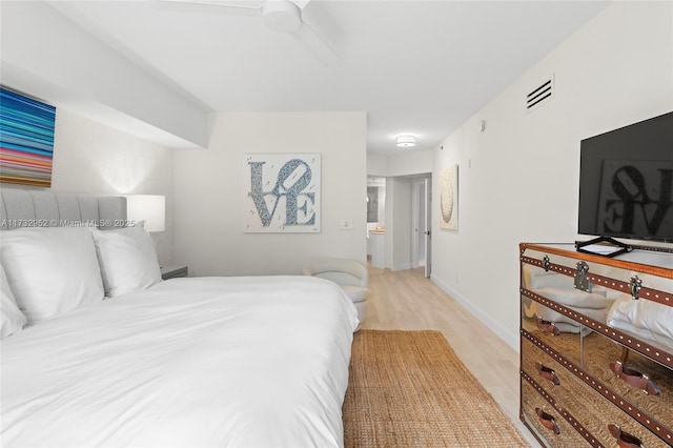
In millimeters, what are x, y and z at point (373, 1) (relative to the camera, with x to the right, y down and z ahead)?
(233, -1391, 1949)

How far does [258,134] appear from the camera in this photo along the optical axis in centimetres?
407

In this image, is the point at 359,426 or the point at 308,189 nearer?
the point at 359,426

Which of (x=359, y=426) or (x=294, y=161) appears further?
(x=294, y=161)

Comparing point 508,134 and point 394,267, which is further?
point 394,267

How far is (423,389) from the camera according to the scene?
2.33 m

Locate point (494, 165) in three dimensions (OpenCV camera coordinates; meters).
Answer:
(1.82, -0.67, 3.59)

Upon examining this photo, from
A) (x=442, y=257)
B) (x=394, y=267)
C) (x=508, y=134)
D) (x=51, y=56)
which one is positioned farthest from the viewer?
(x=394, y=267)

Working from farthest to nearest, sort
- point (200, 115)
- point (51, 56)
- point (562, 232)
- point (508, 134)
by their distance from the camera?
point (200, 115), point (508, 134), point (562, 232), point (51, 56)

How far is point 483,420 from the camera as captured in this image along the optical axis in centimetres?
199

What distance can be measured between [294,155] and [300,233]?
3.35 ft

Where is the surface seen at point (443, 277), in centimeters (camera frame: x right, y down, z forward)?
(191, 95, 558)

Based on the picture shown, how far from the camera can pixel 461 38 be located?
2348 mm

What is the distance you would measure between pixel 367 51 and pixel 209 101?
2.07m

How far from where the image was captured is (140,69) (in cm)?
285

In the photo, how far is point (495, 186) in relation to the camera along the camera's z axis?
3.57 metres

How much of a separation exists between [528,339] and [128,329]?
2.23 metres

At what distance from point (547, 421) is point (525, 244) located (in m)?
0.99

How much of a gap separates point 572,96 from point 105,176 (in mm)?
4051

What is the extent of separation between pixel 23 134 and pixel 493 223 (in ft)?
14.1

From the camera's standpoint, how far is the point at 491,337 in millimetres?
3369

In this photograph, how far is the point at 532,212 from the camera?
2.85 meters

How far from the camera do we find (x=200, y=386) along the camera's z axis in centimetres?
95
